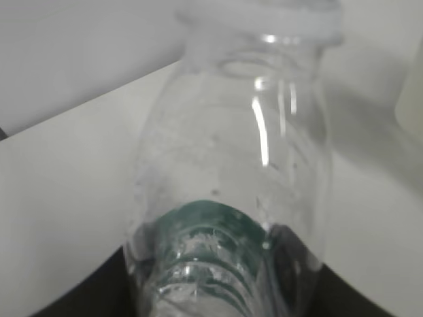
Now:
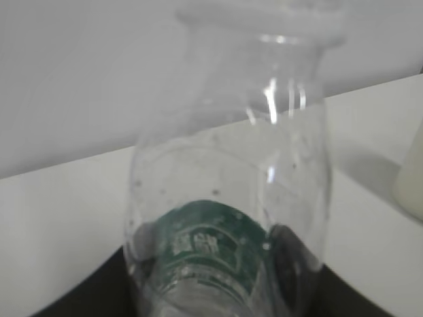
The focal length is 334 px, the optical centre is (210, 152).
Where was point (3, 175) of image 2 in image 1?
[41, 122]
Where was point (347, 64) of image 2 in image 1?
out of view
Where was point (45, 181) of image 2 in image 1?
[74, 127]
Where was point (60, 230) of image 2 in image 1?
[90, 170]
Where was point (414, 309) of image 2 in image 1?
[365, 217]
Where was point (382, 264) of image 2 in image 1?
[349, 180]
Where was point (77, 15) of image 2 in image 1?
out of view
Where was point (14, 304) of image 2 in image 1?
[67, 227]
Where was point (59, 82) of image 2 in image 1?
[63, 41]
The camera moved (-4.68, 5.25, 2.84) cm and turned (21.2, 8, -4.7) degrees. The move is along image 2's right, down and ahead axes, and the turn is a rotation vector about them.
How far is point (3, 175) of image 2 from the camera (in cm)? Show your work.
In image 1: (41, 122)
Lens distortion: small
With the camera's turn undone = (41, 122) rotated by (-21.2, -8, 4.7) degrees = (-31, 233)
Parallax in y = 233 - 175 = 58 px
Pixels from centre = 233 - 152 = 81 px
Depth = (focal length · move down - pixels from centre · move ahead) / parallax = (334 · 5.25 - 81 · 2.84) / 58 = (1753.5 - 230.04) / 58 = 1523.46 / 58 = 26.3 cm
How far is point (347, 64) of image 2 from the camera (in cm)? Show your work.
In image 1: out of view, so can't triangulate
Estimated depth ≈ 51.9 cm
